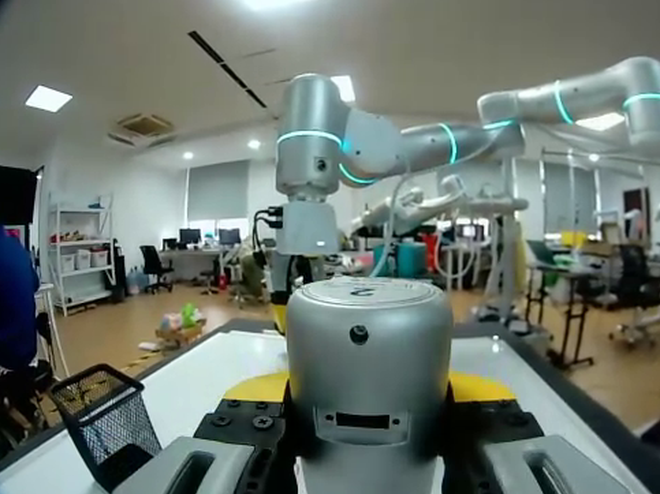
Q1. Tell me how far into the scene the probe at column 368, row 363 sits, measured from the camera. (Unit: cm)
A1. About 6.8 centimetres

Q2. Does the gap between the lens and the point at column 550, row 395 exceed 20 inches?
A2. No

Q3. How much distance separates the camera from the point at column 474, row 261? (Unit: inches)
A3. About 155.8 inches

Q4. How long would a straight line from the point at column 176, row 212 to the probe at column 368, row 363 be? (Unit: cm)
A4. About 621.7 centimetres

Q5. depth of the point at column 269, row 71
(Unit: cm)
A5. About 254.8 centimetres

